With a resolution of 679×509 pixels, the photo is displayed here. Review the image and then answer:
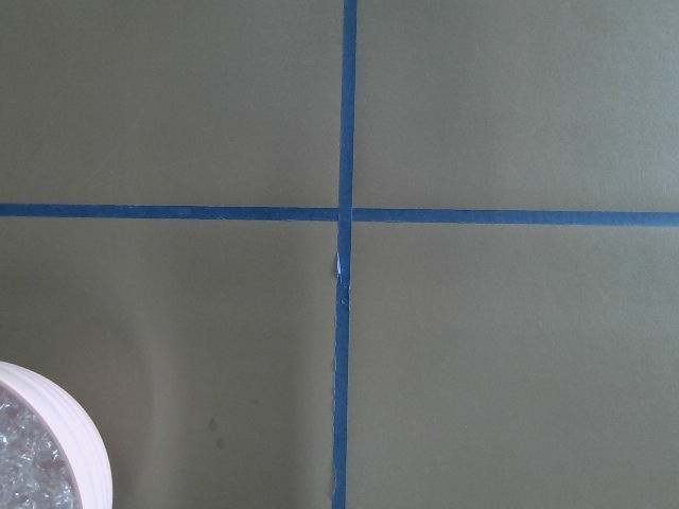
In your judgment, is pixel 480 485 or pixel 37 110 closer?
pixel 480 485

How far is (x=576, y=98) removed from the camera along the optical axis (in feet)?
1.198

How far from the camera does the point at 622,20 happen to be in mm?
366

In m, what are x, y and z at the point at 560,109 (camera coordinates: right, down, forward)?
(0.164, -0.107, 0.365)

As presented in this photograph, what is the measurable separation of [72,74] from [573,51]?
1.253 feet

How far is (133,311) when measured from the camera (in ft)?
1.208

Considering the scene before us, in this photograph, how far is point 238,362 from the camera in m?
0.364

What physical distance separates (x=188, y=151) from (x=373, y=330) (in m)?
0.195

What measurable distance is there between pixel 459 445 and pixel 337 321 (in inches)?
4.96

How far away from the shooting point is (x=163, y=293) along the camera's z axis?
14.50 inches

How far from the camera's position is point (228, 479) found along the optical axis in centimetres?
36.0

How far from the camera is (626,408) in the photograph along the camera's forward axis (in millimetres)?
354

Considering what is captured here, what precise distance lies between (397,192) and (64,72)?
27.4cm

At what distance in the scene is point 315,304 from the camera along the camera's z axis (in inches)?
14.34

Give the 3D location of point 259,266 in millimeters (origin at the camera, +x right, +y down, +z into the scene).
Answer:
(-61, 10, 367)

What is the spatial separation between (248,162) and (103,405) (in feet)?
0.694

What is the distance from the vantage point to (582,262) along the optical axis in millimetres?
360

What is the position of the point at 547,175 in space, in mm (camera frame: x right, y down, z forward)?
(153, -57, 363)

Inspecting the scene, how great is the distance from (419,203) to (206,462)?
248 millimetres
